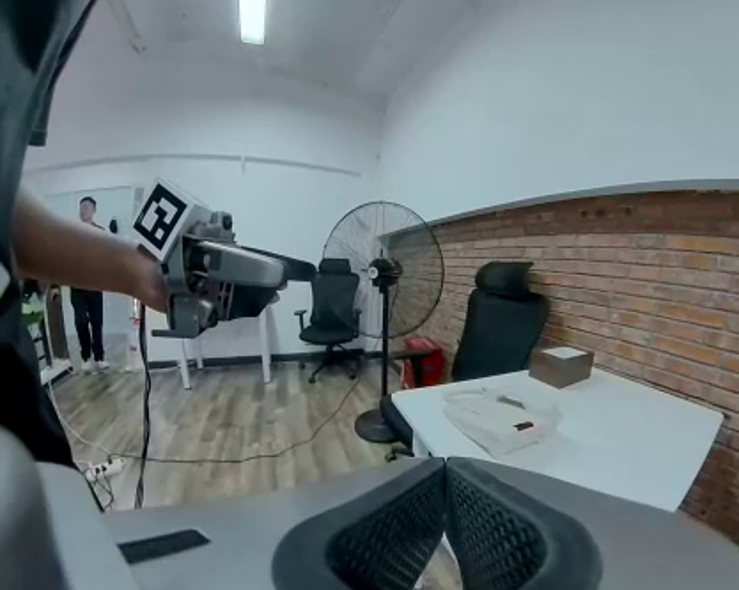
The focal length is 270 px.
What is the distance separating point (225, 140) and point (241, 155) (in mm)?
259

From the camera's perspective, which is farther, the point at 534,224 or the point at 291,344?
the point at 291,344

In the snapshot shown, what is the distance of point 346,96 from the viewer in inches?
120.23

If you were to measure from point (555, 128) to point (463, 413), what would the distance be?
1228 mm

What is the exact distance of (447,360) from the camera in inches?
74.37

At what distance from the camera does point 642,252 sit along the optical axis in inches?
25.37

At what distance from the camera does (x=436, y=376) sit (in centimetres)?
183.8

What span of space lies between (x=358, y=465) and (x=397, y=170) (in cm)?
258.1

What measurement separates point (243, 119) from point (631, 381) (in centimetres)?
394.1

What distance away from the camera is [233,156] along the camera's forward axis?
2819mm

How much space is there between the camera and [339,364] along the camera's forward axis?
303.8 centimetres

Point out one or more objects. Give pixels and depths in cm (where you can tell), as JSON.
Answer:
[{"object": "standing fan", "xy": [388, 273]}, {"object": "table", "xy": [630, 436], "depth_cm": 35.3}, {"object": "telephone", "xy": [497, 413], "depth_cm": 44.5}]

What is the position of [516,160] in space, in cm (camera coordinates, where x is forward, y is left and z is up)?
(112.8, -68.0, 69.0)

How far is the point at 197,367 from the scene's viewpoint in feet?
9.372

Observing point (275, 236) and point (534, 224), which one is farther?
point (275, 236)

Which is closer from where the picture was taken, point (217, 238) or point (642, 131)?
point (217, 238)

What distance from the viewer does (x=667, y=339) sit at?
0.534 metres

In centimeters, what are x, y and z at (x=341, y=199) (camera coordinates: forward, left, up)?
(314.9, 35.1, 110.6)
